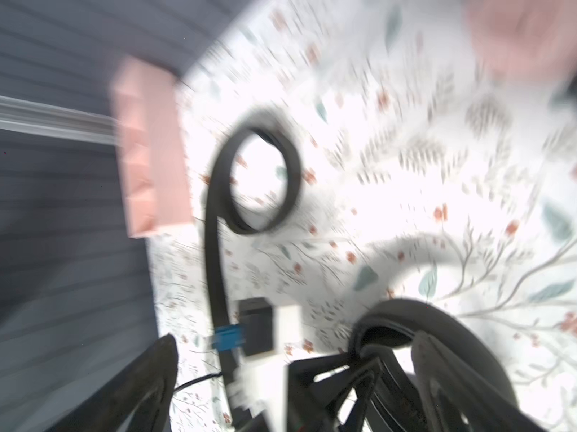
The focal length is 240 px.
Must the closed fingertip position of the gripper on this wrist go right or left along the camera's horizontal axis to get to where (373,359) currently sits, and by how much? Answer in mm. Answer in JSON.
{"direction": "right", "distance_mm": 72}

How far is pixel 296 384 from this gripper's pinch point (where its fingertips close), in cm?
11.5

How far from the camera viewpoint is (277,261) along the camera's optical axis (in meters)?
0.34

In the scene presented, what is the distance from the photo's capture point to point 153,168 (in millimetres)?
433

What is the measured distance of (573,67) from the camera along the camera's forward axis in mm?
151

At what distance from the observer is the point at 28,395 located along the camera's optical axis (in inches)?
18.32

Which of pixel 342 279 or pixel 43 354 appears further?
pixel 43 354

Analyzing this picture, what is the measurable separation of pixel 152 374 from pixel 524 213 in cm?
24.6

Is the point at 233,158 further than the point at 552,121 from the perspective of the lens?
Yes

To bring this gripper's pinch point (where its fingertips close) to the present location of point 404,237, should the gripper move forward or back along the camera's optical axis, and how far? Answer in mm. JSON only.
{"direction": "forward", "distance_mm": 135}

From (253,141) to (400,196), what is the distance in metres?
0.22

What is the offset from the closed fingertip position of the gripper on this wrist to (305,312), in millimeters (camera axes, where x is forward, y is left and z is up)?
(217, -17, -67)

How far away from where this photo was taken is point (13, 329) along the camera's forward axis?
461mm

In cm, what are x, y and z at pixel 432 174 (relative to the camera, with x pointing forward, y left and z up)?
(21.3, -13.0, 3.6)

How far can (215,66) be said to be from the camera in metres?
0.41

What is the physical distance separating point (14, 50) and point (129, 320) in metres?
0.51

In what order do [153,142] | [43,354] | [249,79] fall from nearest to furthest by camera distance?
[249,79]
[153,142]
[43,354]

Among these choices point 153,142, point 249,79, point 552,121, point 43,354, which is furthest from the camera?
point 43,354

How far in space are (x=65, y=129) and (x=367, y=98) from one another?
64.8 centimetres

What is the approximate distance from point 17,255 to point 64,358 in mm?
206

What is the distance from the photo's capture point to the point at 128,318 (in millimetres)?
587

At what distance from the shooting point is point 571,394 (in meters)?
0.16

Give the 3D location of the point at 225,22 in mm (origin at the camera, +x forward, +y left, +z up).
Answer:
(403, 104, 300)

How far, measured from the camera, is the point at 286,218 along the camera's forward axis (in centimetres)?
32.3

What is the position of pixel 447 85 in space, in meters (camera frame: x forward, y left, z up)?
(0.202, -0.138, 0.106)

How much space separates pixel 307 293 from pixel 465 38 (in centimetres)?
28.5

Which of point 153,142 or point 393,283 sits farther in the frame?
point 153,142
